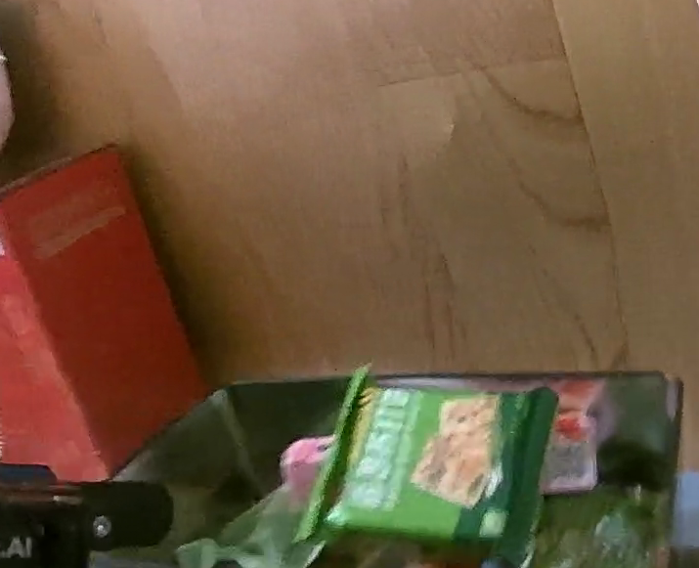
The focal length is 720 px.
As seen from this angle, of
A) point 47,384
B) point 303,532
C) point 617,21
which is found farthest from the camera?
point 47,384

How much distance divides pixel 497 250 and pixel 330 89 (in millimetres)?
112

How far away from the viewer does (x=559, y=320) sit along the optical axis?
35.2 cm

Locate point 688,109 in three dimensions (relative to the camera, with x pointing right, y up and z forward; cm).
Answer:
(13.5, 7.5, 26.7)

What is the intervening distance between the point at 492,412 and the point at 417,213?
0.465 ft

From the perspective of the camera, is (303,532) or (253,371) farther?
(253,371)

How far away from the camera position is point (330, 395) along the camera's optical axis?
30.4cm

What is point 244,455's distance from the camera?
12.95 inches

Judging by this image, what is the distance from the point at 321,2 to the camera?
1.059 ft

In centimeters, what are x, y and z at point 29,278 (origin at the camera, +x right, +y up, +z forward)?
(-16.8, 0.7, 35.9)

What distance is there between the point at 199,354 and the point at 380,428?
0.249m

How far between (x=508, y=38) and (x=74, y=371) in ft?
0.917

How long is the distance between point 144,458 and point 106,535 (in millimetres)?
132

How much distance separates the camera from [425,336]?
39.3cm

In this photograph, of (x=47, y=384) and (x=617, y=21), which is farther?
(x=47, y=384)

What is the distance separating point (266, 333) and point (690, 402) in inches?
9.71

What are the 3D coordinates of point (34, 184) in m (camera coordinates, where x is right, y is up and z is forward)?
(-0.168, 0.058, 0.364)

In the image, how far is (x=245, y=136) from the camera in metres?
0.381

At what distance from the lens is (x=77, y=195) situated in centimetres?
38.8

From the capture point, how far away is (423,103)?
0.325 metres

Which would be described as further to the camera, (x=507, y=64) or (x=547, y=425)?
(x=507, y=64)

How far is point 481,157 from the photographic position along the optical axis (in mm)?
325

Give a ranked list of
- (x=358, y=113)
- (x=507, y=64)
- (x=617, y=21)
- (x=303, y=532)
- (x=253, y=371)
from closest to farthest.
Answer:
(x=303, y=532) → (x=617, y=21) → (x=507, y=64) → (x=358, y=113) → (x=253, y=371)
